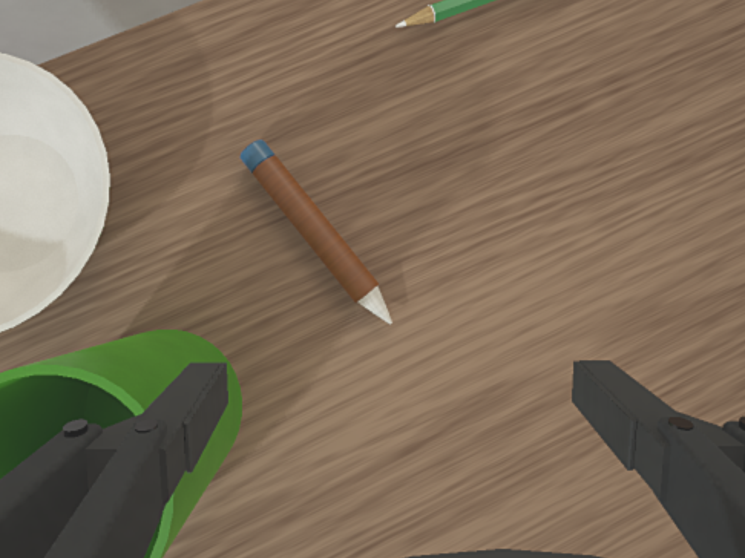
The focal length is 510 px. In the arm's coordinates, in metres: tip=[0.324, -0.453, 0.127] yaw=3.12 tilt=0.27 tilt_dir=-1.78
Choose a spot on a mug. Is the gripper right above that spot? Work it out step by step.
Mug: pixel (37, 413)
Going straight down, the gripper lands at: (370, 333)
Gap right in the picture ≈ -0.146 m
Gap up in the picture ≈ -0.027 m
Picture right, in the arm's axes = (cos(yaw), sin(yaw)) = (cos(3.12), sin(3.12)) = (-1.000, 0.022)
Picture up, in the arm's axes = (-sin(yaw), cos(yaw)) = (-0.022, -1.000)
Move = gap right × picture right + gap up × picture up = -0.146 × (-1.000, 0.022) + (-0.027) × (-0.022, -1.000) = (0.147, 0.024) m
New position = tip + move = (0.324, -0.453) + (0.147, 0.024) = (0.471, -0.429) m
Length of the move = √(0.147² + 0.024²) = 0.149 m
Lined up (within 0.02 m)? 0.149 ≥ 0.02, so no
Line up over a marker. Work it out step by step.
Marker: pixel (315, 227)
Going straight down, the gripper lands at: (370, 333)
Gap right in the picture ≈ -0.030 m
Gap up in the picture ≈ 0.056 m
Picture right, in the arm's axes = (cos(yaw), sin(yaw)) = (cos(3.12), sin(3.12)) = (-1.000, 0.022)
Picture up, in the arm's axes = (-sin(yaw), cos(yaw)) = (-0.022, -1.000)
Move = gap right × picture right + gap up × picture up = -0.030 × (-1.000, 0.022) + 0.056 × (-0.022, -1.000) = (0.029, -0.057) m
New position = tip + move = (0.324, -0.453) + (0.029, -0.057) = (0.353, -0.510) m
Length of the move = √(0.029² + (-0.057)²) = 0.064 m
Already lined up (within 0.02 m)? 0.064 ≥ 0.02, so no
